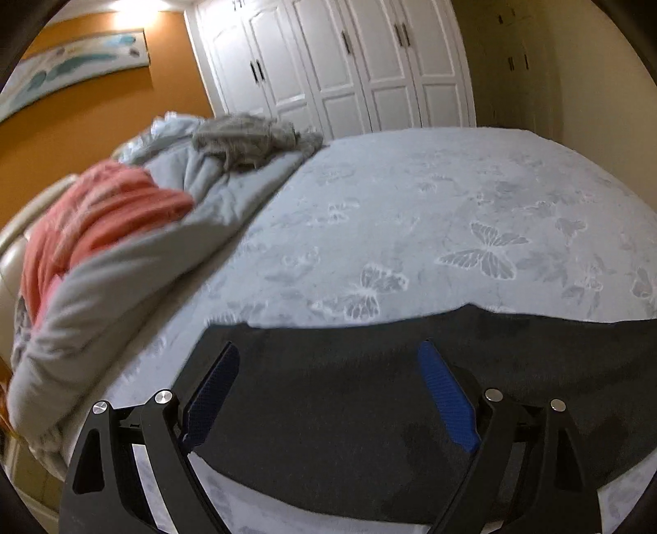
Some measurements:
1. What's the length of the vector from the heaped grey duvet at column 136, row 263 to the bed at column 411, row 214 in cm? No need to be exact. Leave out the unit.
52
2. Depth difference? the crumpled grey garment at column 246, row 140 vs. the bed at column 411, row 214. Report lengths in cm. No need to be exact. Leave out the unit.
49
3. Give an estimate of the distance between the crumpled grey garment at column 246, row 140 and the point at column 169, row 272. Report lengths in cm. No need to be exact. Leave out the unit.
78
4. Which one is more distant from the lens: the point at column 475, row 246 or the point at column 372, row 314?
point at column 475, row 246
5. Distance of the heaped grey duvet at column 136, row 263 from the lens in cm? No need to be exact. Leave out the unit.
36
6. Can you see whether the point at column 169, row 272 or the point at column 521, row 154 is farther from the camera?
point at column 521, row 154
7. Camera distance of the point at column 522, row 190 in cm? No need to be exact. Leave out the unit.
43
